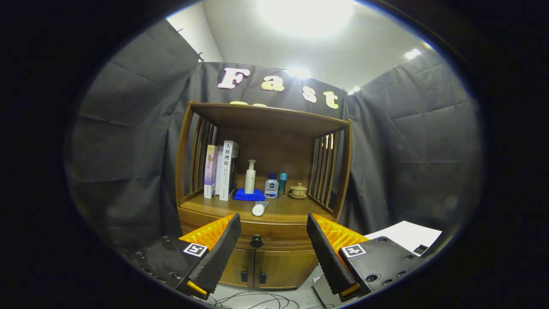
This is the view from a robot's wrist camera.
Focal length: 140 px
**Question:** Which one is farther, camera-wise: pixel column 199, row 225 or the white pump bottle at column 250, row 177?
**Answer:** white pump bottle at column 250, row 177

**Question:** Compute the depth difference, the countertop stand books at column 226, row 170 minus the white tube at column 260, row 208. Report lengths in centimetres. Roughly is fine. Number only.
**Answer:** 9

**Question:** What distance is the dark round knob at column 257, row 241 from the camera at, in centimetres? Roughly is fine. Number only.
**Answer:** 31

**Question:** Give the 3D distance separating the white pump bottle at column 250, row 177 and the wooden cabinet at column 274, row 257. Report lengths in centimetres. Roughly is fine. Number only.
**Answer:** 40

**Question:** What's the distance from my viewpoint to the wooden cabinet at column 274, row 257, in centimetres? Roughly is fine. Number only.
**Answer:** 36

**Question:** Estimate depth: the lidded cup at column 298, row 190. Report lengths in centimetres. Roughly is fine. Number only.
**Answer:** 66

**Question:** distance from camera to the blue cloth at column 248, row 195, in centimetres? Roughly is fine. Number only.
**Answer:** 55

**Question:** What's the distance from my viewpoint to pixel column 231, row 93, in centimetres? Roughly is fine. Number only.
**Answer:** 112

